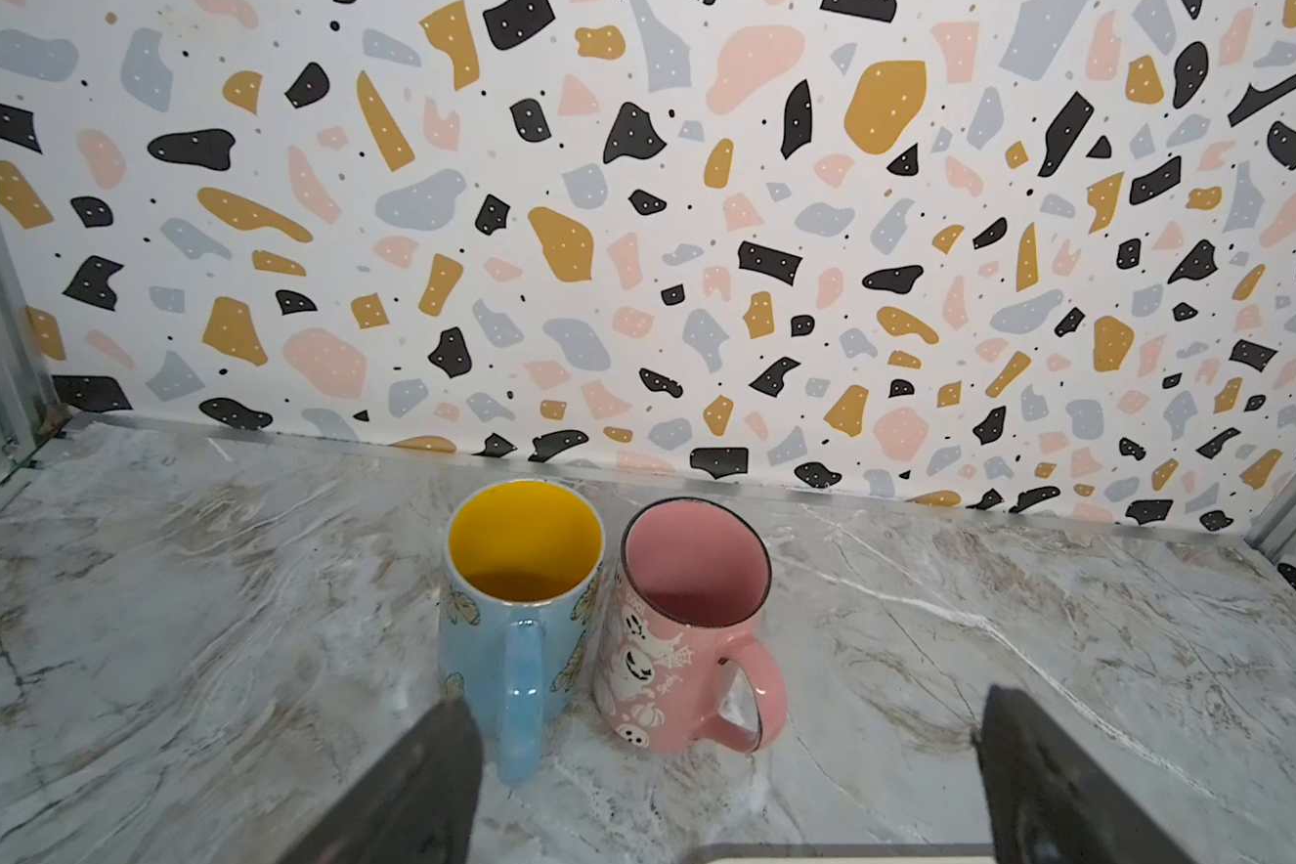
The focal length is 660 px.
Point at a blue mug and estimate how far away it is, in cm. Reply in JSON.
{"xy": [526, 529], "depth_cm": 39.1}
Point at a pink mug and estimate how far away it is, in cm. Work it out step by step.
Position in the image: (696, 561)
Edge pixels: (604, 626), (758, 624)
Apparent span = √((758 − 604)² + (626 − 624)²) = 154 px
True span ≈ 8.6 cm
Distance = focal length × true span / apparent span = 660 × 8.6 / 154 = 36.9 cm
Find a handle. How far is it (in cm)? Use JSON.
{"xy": [520, 719], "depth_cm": 30.5}
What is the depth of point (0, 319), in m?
0.440
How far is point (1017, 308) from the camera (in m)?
0.585
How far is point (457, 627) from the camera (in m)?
0.337
